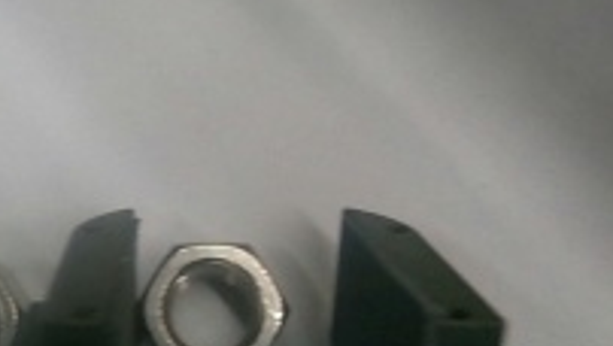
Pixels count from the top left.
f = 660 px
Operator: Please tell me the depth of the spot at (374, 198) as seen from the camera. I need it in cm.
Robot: around 12.1 centimetres
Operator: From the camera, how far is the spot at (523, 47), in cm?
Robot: around 13.4 centimetres
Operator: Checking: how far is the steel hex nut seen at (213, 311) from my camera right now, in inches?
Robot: around 4.2 inches
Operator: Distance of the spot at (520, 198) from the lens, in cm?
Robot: around 12.5 centimetres
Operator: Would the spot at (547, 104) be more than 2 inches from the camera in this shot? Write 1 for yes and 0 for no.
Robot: 1
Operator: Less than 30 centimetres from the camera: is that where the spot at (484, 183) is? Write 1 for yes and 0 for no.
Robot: 1
